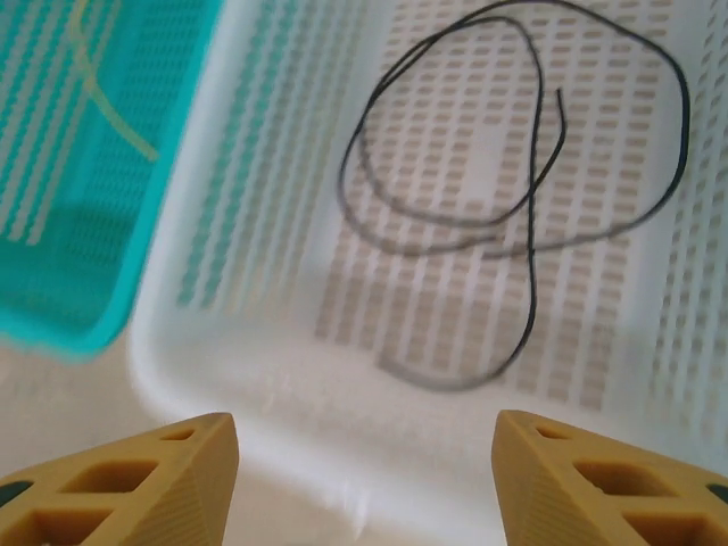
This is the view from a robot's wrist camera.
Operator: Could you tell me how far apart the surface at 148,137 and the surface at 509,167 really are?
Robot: 30.9 centimeters
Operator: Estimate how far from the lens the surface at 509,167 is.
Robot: 26.6 centimeters
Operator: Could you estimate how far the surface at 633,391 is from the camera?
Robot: 21.8 centimeters
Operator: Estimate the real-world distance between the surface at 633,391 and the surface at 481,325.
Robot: 7.9 centimeters
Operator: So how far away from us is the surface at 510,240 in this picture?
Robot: 25.7 centimeters
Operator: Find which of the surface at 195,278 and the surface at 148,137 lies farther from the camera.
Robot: The surface at 148,137
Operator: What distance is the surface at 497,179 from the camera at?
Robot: 26.7 centimeters
